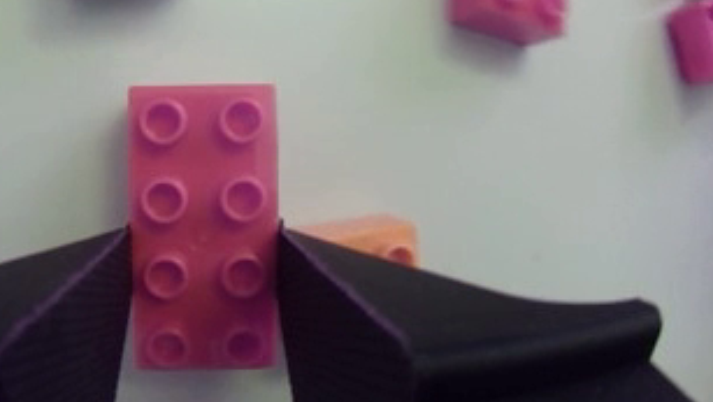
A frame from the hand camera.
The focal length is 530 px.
Q: From the camera, how far is the long red brick at (203, 217)?
A: 10.7cm.
Q: The point at (553, 191) or the point at (135, 80), which one's closer?
A: The point at (135, 80).
Q: How much extra depth does the point at (398, 221) have over the point at (8, 133)?
A: 3.0cm.
Q: So which is further, the point at (66, 17) or the point at (505, 228)?
A: The point at (505, 228).
Q: The point at (277, 77) — depth?
A: 13.0cm.
